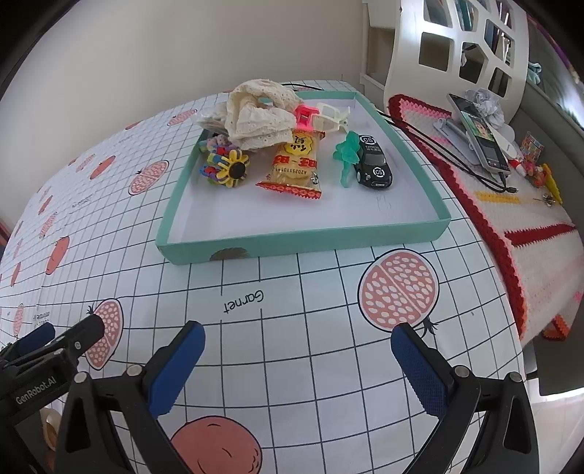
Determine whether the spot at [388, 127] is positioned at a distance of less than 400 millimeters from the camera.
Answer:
Yep.
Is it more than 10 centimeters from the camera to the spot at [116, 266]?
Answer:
Yep.
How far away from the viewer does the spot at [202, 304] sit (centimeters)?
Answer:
About 15.3 centimeters.
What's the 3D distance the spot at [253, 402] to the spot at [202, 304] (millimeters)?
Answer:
About 78 millimeters.
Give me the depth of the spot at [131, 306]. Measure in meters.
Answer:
About 0.152 meters.
